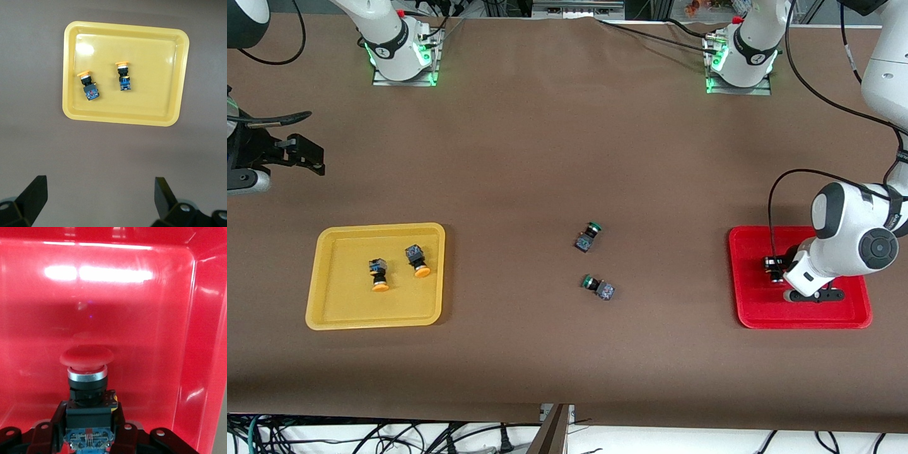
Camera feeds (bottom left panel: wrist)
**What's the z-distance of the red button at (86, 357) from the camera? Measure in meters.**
approx. 0.131m

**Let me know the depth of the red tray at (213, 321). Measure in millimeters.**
approx. 144mm

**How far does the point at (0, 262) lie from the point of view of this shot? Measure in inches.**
approx. 5.3in

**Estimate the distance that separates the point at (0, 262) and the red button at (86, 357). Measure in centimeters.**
approx. 9.9cm

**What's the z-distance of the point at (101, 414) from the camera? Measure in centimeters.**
approx. 12.7cm

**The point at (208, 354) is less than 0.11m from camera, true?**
no

